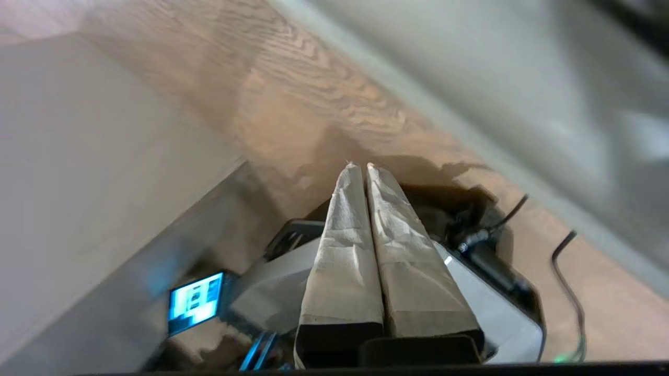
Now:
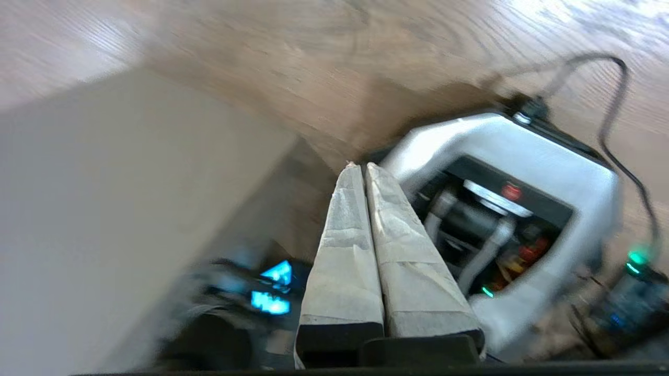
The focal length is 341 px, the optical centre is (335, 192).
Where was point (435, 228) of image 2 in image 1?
hidden
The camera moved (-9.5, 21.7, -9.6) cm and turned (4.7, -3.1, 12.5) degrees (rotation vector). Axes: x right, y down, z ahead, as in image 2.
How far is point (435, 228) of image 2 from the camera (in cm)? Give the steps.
Match in image 1: hidden, so can't triangulate
Depth by eye ≈ 76.3 cm
